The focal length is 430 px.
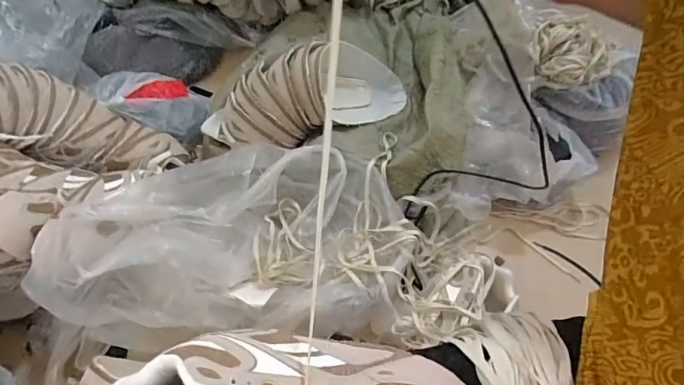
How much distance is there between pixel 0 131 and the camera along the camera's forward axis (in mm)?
690

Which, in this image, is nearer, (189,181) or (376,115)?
(189,181)

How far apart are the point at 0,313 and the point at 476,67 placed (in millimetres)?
996

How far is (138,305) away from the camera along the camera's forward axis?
0.588 meters

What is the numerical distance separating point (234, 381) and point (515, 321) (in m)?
0.249

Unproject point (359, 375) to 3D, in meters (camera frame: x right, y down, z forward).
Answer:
(0.012, 0.134, 0.314)

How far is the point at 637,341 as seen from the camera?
285 millimetres

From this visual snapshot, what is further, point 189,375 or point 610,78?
point 610,78

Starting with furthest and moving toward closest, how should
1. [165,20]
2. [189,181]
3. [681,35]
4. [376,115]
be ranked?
[165,20], [376,115], [189,181], [681,35]

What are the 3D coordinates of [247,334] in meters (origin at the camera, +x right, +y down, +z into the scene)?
(-0.078, 0.118, 0.355)

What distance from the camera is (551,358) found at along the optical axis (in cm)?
33.7

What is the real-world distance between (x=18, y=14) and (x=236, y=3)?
0.478 meters

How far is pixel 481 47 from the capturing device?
0.948 m

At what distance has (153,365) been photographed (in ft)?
1.040

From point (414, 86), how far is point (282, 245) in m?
0.478

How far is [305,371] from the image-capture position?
1.021ft

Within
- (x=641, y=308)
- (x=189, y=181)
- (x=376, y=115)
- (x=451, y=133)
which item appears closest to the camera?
(x=641, y=308)

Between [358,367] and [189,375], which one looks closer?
[189,375]

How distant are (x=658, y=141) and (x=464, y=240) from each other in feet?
1.864

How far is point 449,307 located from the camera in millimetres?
632

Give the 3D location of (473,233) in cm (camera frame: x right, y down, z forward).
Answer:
(25.6, 8.0, 83.6)

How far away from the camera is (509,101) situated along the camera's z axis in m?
0.869

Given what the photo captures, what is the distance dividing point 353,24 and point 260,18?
0.249 metres
